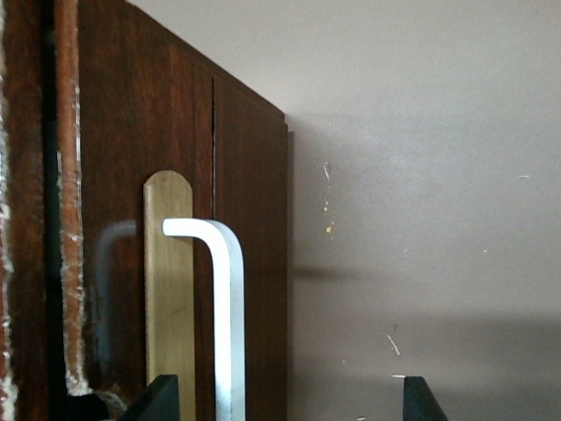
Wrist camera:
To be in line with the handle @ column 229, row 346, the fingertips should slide 25 mm to the left.
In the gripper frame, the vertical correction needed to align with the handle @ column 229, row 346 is 20 mm up.
